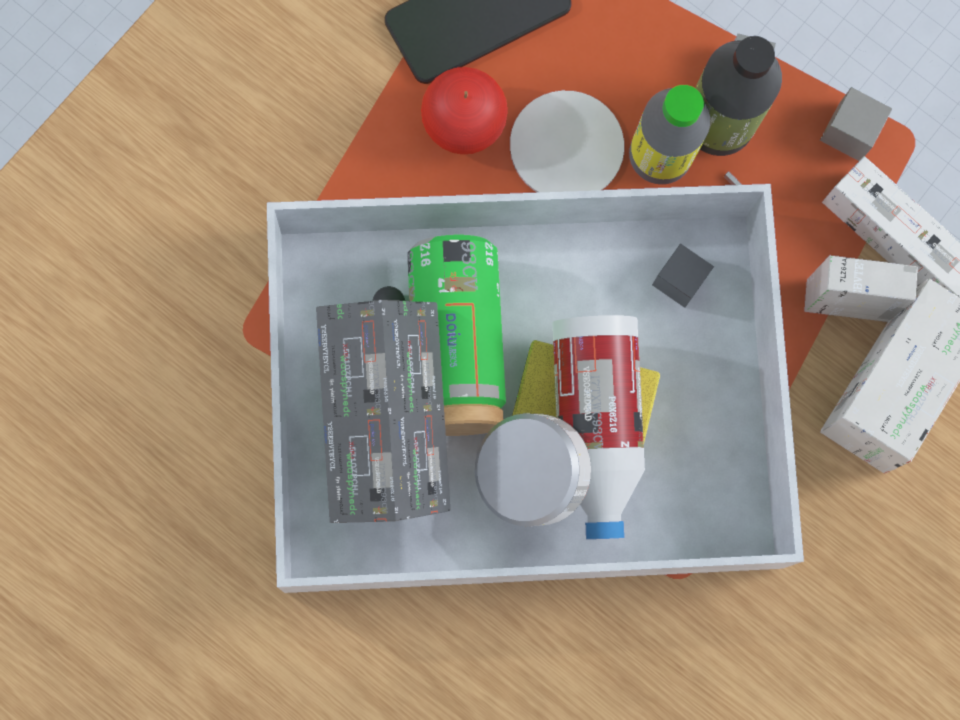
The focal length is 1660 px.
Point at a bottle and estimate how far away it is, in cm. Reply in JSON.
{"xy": [738, 92], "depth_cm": 129.1}
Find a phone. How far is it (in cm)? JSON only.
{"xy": [463, 30], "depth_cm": 141.3}
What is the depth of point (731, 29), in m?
2.34
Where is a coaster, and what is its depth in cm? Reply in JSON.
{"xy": [566, 143], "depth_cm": 140.1}
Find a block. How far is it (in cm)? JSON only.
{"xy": [682, 275], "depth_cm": 134.9}
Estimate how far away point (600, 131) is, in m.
1.40
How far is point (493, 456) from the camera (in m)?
1.26
